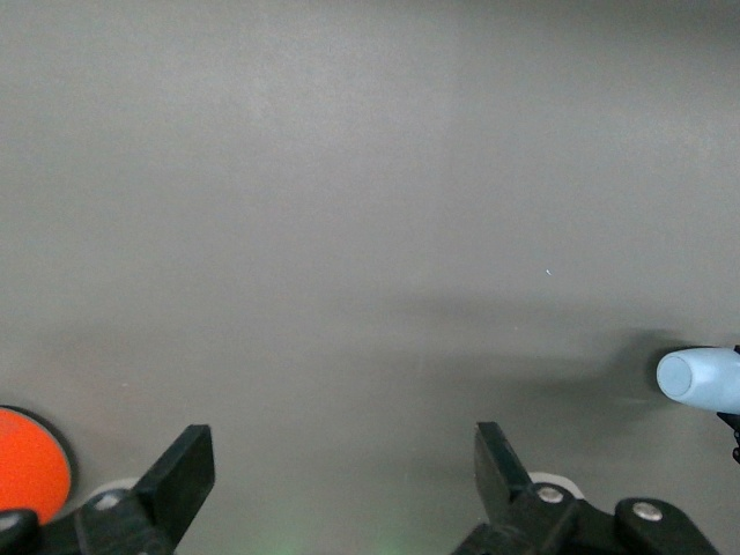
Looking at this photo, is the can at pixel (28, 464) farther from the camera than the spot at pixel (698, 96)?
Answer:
Yes.
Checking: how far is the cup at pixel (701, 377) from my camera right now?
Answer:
48.2 cm.
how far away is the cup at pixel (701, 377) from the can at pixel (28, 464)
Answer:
80.8 cm.
